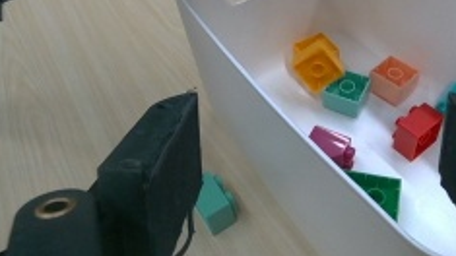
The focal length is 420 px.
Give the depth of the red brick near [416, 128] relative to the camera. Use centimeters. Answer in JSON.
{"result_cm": 30.8}
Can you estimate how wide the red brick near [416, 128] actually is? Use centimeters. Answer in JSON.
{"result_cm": 4.3}
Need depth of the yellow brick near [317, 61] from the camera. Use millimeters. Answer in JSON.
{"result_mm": 372}
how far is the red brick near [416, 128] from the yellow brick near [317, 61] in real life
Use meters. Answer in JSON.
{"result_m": 0.108}
